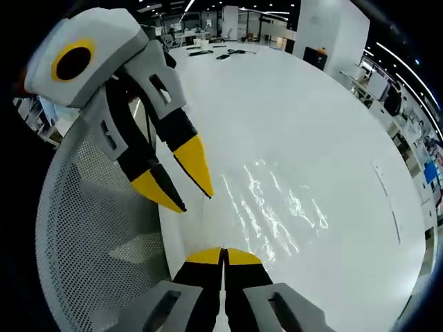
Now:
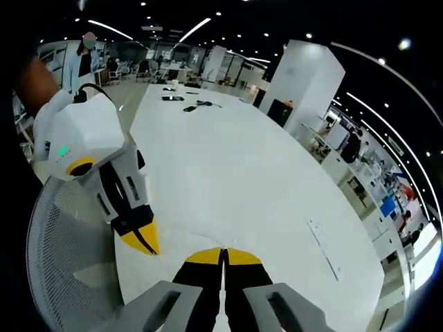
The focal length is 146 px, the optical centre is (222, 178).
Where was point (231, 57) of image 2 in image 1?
[246, 14]
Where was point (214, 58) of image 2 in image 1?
[229, 18]
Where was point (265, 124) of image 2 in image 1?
[304, 69]
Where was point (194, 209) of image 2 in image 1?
[258, 145]
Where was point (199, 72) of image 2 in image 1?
[218, 34]
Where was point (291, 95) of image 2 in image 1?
[322, 41]
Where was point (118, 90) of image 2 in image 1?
hidden
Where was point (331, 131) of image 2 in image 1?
[371, 80]
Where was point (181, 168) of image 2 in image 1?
[232, 104]
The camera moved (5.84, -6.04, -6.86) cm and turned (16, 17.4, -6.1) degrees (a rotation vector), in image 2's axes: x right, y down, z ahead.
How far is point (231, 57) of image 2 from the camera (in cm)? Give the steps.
In image 1: (246, 14)
Lens distortion: too large to triangulate
Depth by eye ≈ 488.6 cm
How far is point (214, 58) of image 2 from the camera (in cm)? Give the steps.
In image 1: (229, 18)
Lens distortion: too large to triangulate
Depth by eye ≈ 474.4 cm
